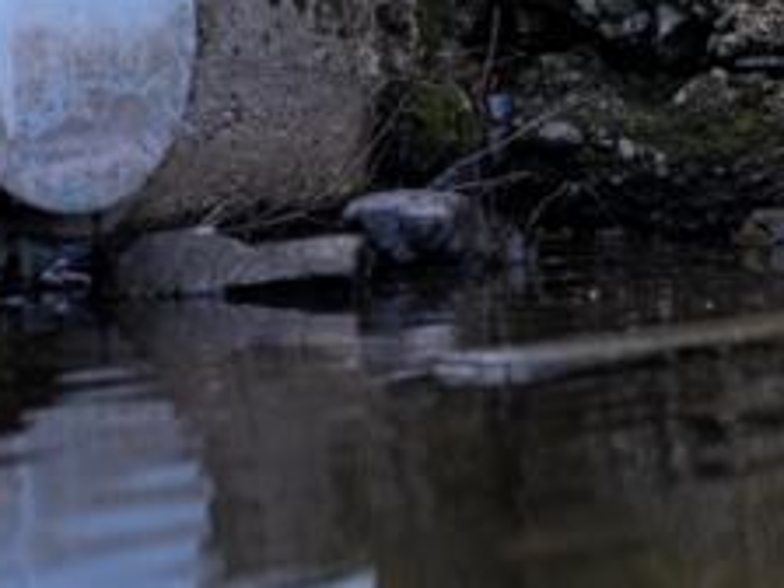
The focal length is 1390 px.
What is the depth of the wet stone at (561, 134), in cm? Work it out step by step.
Edge pixels: (532, 135), (584, 137)
Real size ≈ 16.0 cm
Size in pixels = √((584 − 532)² + (137 − 135)²) = 52 px
Distance = focal length × real size ÷ size in pixels = 1390 × 16.0 ÷ 52 = 427.7 cm
